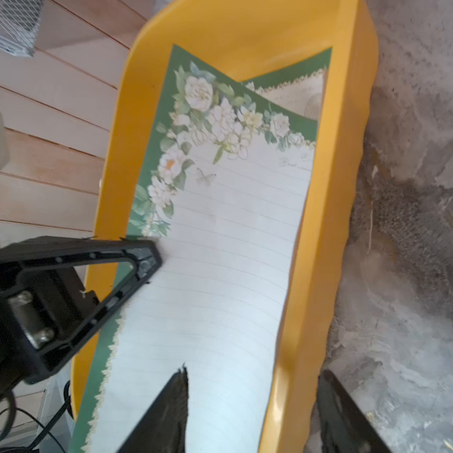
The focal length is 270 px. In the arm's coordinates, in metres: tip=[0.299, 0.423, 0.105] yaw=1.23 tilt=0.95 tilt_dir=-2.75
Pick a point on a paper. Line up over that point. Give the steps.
Paper: pixel (227, 163)
Going straight down, the gripper lands at: (283, 377)
Offset right in the image ≈ -0.046 m
Offset up in the image ≈ 0.099 m
Image right, in the arm's axes = (cos(yaw), sin(yaw)) = (cos(1.23), sin(1.23)) = (0.334, 0.942)
Image up, in the arm's axes = (-sin(yaw), cos(yaw)) = (-0.942, 0.334)
Move = offset right × image right + offset up × image up = -0.046 × (0.334, 0.942) + 0.099 × (-0.942, 0.334) = (-0.109, -0.010) m
New position = tip + move = (0.299, 0.423) + (-0.109, -0.010) = (0.190, 0.413) m
Length of the move = √((-0.109)² + (-0.010)²) = 0.109 m
Lined up already (within 0.02 m)? 0.109 ≥ 0.02, so no
